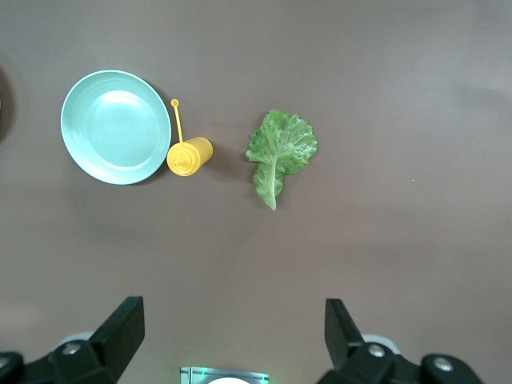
How do I reposition the tool tip sideways and up or down so it's aimed at the leaf?

6.0 centimeters to the right and 10.1 centimeters up

Forward distance along the approach axis, fingertips to the leaf?

40.0 centimeters

